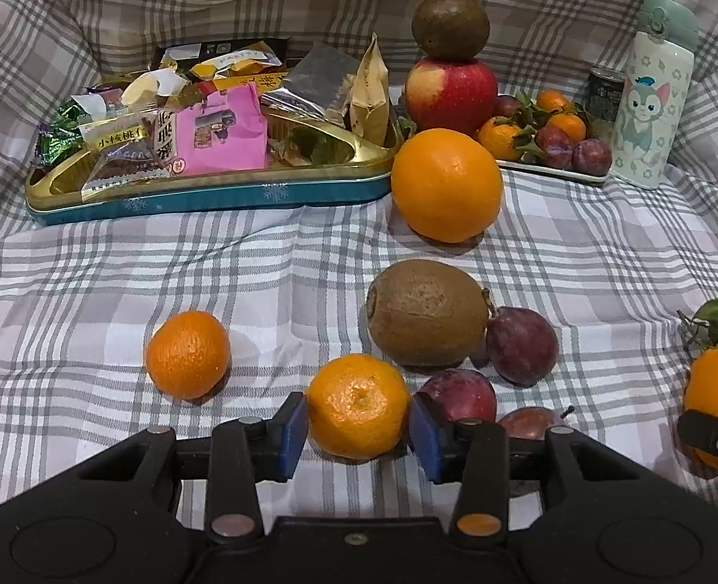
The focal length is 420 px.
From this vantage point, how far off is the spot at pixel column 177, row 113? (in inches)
10.2 in
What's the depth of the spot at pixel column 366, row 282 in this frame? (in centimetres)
23.8 cm
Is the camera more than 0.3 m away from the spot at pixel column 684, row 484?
No
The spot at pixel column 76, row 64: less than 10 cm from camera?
No
